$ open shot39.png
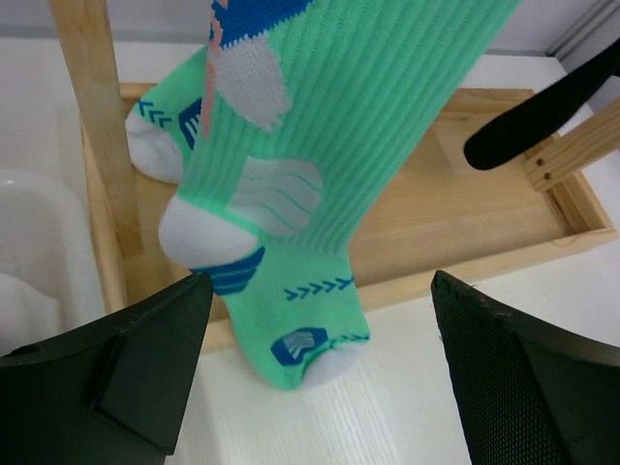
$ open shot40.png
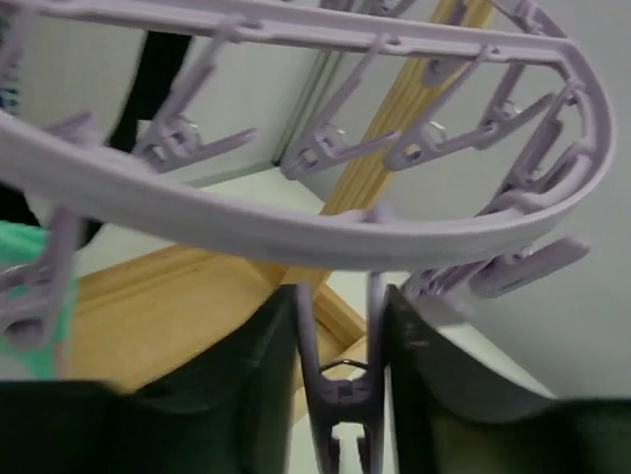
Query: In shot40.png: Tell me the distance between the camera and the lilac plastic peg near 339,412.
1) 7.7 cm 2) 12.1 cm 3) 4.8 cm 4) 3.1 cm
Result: 2
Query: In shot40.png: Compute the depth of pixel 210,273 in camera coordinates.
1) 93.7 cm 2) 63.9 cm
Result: 2
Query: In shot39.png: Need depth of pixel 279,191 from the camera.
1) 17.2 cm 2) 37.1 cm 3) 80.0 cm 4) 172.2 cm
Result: 1
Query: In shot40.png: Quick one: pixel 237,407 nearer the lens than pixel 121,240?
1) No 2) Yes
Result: 2
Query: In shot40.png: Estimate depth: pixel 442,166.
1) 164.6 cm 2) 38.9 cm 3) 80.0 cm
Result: 3
